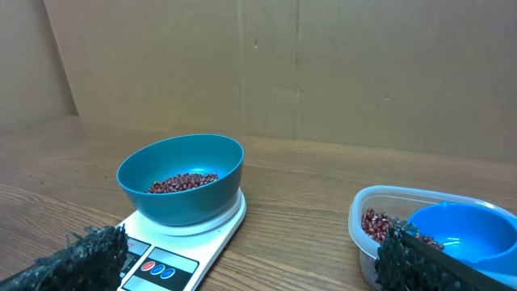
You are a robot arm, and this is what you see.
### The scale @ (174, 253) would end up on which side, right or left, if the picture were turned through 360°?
Left

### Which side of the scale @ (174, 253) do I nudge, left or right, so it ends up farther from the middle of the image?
Right

